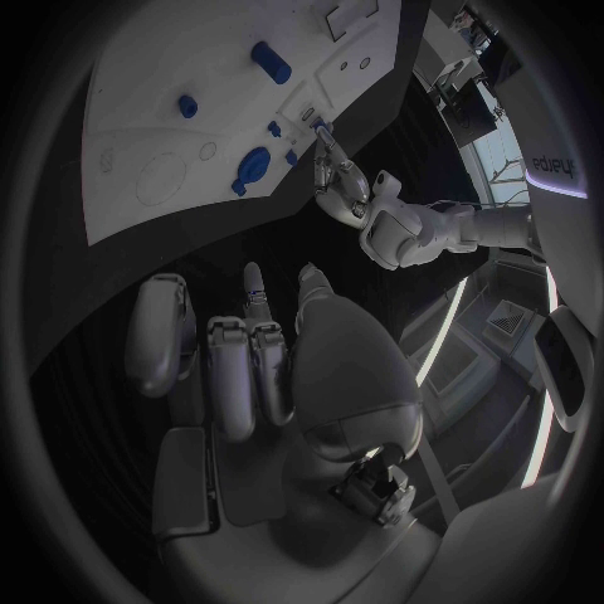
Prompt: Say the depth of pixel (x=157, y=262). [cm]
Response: Depth: 24.4 cm.

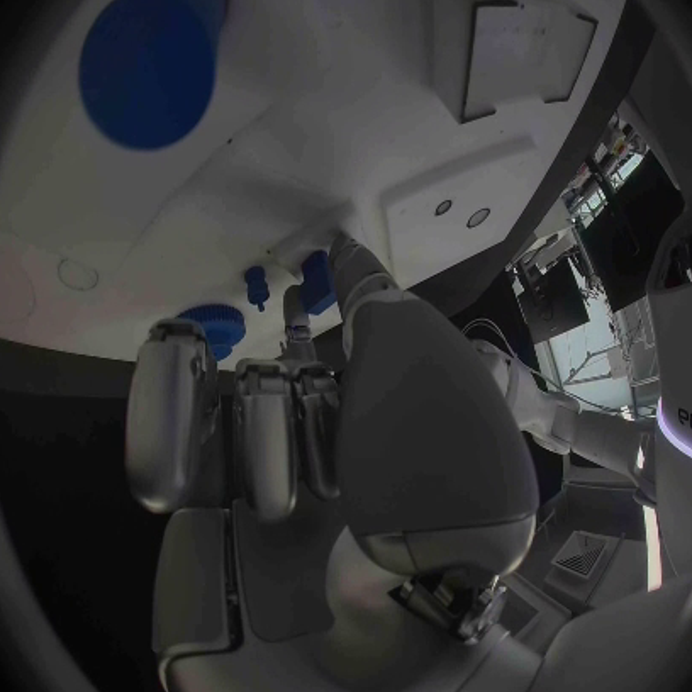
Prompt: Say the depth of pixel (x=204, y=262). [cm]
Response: Depth: 10.6 cm.

